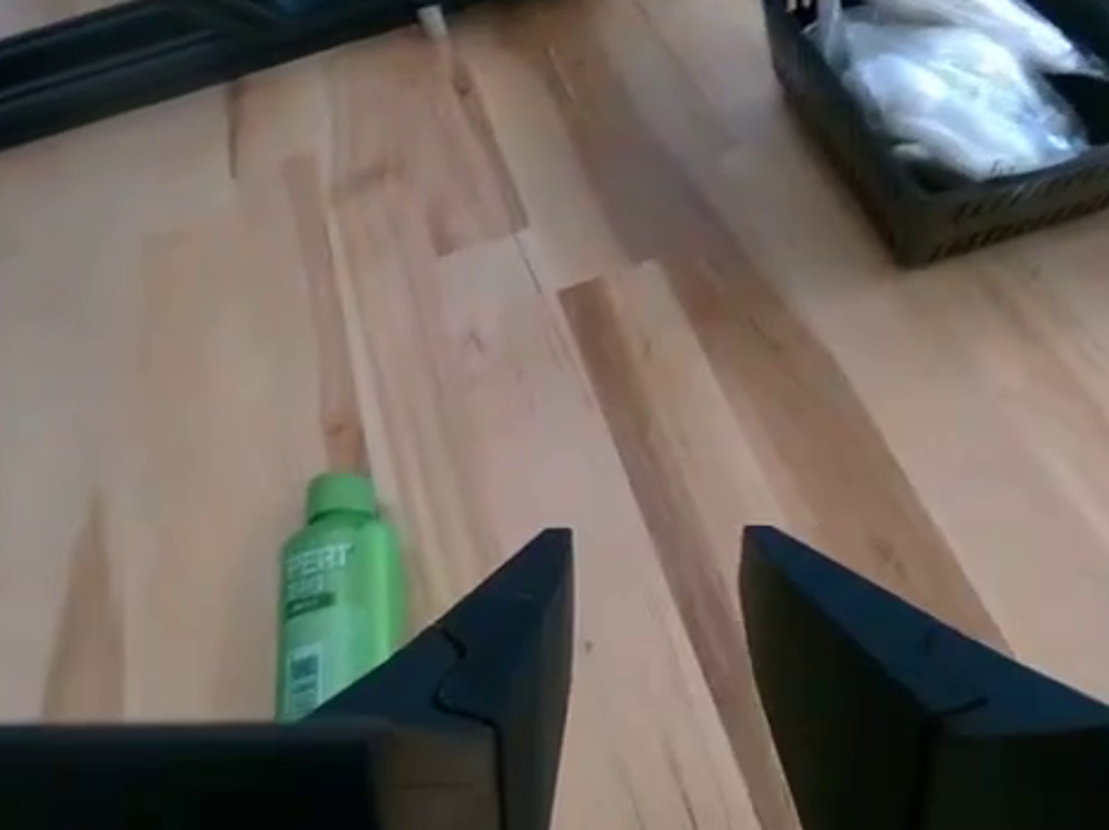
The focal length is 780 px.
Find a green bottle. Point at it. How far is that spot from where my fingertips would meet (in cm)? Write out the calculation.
Where the fingertips would meet: at (672, 553), depth ~ 10.9 cm
Green bottle: at (339, 562), depth ~ 23.8 cm
Ahead = object depth - fingertip depth = 23.8 - 10.9 = 12.9 cm
Right of the fingertips ~ -9.0 cm
Down from the fingertips ~ 2.5 cm
Distance = sqrt(ahead**2 + right**2 + down**2) = sqrt(12.9**2 + (-9.0)**2 + 2.5**2) = 15.9 cm
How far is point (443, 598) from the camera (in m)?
0.255
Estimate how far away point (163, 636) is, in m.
0.261
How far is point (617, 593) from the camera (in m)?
0.249
